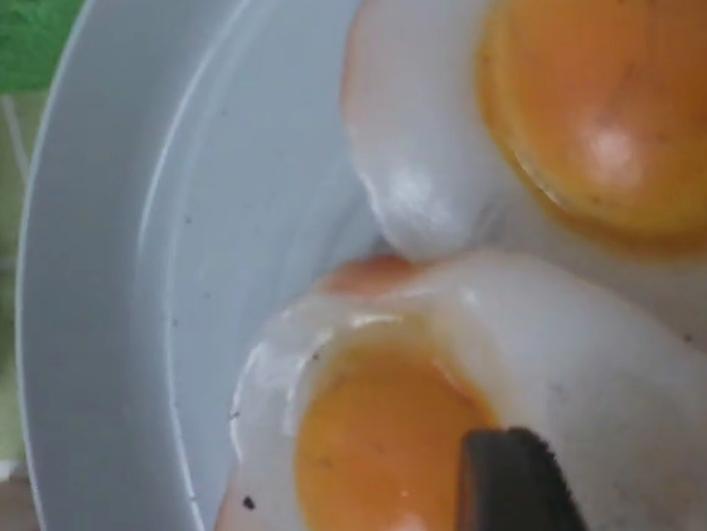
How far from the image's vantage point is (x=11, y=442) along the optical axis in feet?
0.734

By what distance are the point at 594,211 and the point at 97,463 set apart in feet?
0.307

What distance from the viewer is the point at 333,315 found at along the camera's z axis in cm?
15.4

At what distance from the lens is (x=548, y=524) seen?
9.2cm

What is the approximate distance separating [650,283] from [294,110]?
5.6cm

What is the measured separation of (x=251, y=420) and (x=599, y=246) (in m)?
0.059

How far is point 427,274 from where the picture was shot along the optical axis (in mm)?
143

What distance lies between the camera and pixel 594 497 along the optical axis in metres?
0.126

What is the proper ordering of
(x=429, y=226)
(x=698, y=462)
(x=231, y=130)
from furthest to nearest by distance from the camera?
(x=231, y=130) → (x=429, y=226) → (x=698, y=462)

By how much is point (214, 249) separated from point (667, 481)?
7.9cm

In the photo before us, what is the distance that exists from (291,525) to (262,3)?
2.89 inches

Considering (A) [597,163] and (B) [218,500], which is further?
(B) [218,500]

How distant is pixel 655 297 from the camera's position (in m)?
0.131

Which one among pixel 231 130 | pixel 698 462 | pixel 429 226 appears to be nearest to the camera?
pixel 698 462

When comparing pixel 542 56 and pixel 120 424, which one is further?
pixel 120 424

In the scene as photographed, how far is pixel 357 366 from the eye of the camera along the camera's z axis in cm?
15.2

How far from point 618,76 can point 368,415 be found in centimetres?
5.3

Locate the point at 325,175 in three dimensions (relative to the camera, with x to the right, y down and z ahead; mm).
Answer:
(-4, -13, 160)

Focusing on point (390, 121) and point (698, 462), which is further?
point (390, 121)

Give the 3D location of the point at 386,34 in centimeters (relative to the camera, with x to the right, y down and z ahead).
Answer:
(0.4, -2.9, 14.4)

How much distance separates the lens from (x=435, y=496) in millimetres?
141

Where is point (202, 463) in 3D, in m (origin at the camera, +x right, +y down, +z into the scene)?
(-0.024, 0.032, 0.184)

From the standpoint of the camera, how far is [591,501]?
0.126 m
